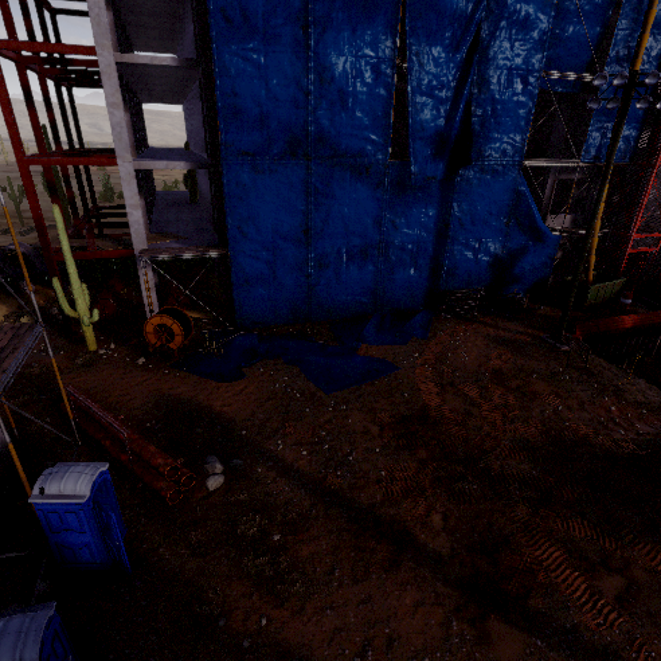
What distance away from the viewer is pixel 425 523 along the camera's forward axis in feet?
36.0

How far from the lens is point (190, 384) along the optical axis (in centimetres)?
1726

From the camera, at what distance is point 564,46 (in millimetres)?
23097

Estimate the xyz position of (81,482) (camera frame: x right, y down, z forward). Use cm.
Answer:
(-527, 325, 883)

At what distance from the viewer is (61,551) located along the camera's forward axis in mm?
9217

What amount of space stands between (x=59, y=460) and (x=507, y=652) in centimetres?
1287

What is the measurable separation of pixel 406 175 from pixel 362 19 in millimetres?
6572

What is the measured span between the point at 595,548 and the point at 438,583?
4383mm

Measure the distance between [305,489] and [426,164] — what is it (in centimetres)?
1706

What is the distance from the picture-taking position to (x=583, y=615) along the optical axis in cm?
869

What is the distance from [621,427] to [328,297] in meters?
14.4

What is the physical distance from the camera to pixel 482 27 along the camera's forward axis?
20.9 m

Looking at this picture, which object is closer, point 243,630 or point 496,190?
point 243,630

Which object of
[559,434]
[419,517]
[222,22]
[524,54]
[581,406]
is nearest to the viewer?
[419,517]

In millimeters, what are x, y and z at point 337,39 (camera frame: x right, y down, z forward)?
(310, -12061, 19198)

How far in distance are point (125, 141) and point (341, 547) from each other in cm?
1881

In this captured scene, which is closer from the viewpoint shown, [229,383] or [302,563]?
[302,563]

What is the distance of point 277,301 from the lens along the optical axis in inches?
891

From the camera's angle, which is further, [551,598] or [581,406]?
[581,406]

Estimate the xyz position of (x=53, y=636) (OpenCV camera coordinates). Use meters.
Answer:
(-4.39, 4.84, 6.38)

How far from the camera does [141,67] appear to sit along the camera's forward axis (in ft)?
66.6

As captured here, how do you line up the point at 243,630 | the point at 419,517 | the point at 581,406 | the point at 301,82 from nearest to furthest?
1. the point at 243,630
2. the point at 419,517
3. the point at 581,406
4. the point at 301,82

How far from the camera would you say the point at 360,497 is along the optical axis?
1174cm
